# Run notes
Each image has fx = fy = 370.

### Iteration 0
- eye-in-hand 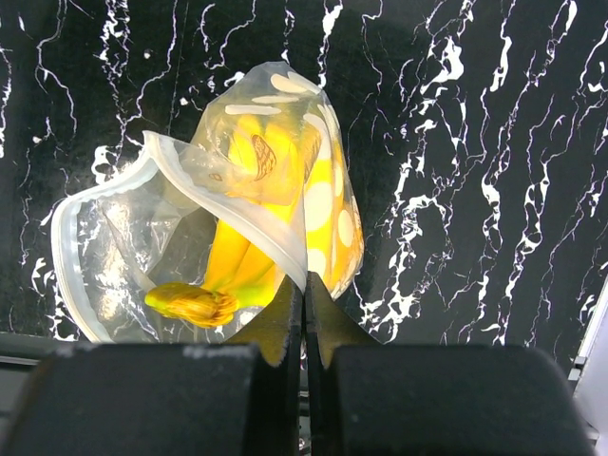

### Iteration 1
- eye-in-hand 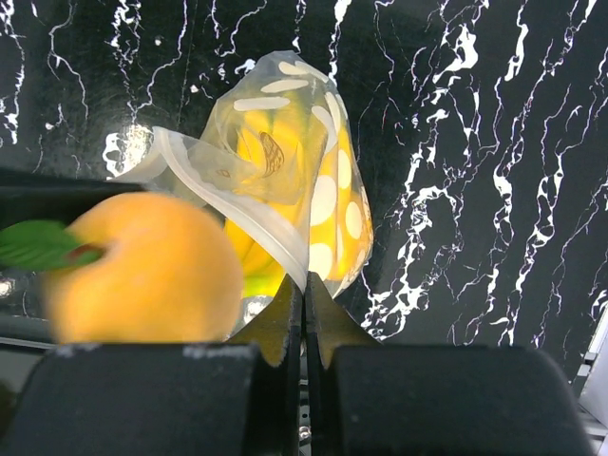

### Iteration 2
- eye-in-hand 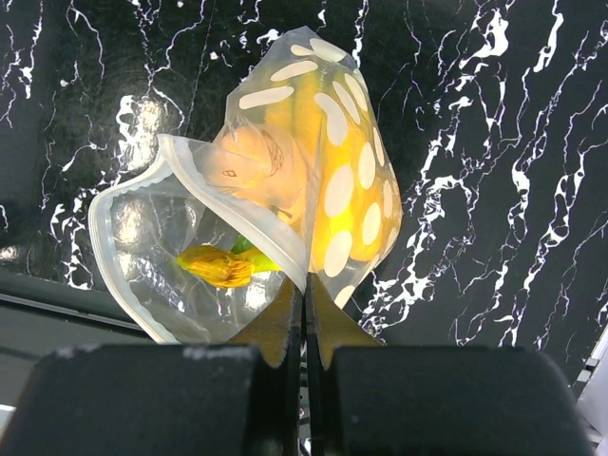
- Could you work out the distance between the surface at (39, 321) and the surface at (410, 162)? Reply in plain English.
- Around 41.9 cm.
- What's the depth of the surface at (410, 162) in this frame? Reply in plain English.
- 36.8 cm.
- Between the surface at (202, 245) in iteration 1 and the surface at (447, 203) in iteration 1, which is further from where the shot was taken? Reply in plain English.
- It's the surface at (447, 203) in iteration 1.
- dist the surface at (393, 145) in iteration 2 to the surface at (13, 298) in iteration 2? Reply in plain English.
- Around 41.9 cm.
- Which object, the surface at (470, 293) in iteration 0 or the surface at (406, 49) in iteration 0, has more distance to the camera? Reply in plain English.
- The surface at (470, 293) in iteration 0 is deeper.
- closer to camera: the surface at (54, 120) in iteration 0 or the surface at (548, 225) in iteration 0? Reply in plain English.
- That's the surface at (54, 120) in iteration 0.
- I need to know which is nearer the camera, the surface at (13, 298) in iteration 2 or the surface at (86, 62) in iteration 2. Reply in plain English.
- That's the surface at (86, 62) in iteration 2.
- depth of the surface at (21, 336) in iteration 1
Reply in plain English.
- That's 38.3 cm.
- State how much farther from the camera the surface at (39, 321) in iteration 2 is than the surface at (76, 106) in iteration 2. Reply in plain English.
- 5.4 cm, approximately.
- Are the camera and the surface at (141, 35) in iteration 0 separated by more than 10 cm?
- Yep.
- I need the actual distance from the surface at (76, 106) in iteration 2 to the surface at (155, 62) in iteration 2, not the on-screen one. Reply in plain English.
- It comes to 8.4 cm.
